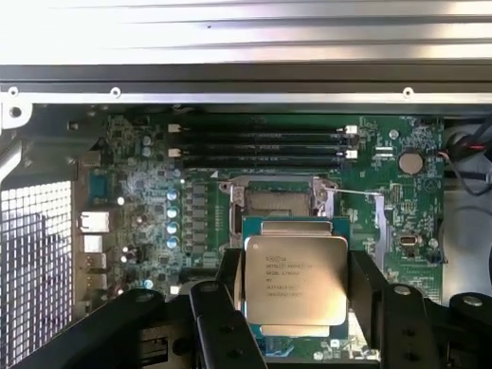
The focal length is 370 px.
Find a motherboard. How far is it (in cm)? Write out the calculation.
Location: (176, 178)
Endpoints: (87, 203), (441, 206)
Size in the image = sqrt((441 - 87)^2 + (206 - 203)^2) = 354 px
Physical size ≈ 30.3 cm
Distance from the camera = focal length * physical size / size in the image = 370 * 30.3 / 354 = 31.7 cm
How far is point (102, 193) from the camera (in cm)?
32.4
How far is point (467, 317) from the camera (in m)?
0.094
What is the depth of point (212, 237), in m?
0.326
